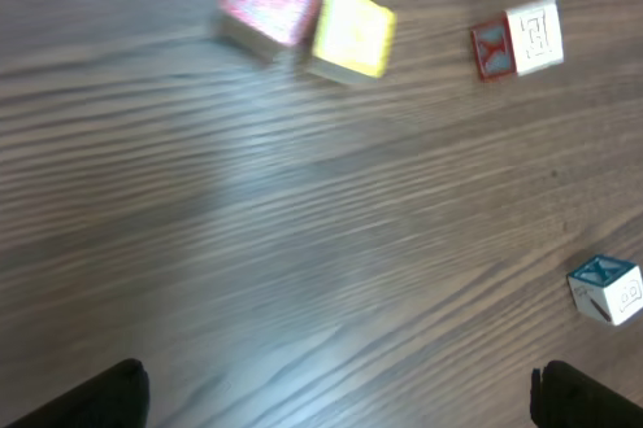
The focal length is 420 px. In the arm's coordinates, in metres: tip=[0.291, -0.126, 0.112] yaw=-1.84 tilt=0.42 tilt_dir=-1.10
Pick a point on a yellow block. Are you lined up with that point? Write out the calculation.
Yellow block: at (356, 23)
Going straight down, the gripper lands at: (255, 257)
Error right in the picture ≈ 0.041 m
Error up in the picture ≈ 0.108 m
Picture right, in the arm's axes = (cos(yaw), sin(yaw)) = (cos(-1.84), sin(-1.84)) = (-0.266, -0.964)
Picture up, in the arm's axes = (-sin(yaw), cos(yaw)) = (0.964, -0.266)
Move = error right × picture right + error up × picture up = 0.041 × (-0.266, -0.964) + 0.108 × (0.964, -0.266) = (0.093, -0.068) m
New position = tip + move = (0.291, -0.126) + (0.093, -0.068) = (0.384, -0.194) m
Length of the move = √(0.093² + (-0.068)²) = 0.115 m
Lined up (within 0.02 m)? 0.115 ≥ 0.02, so no
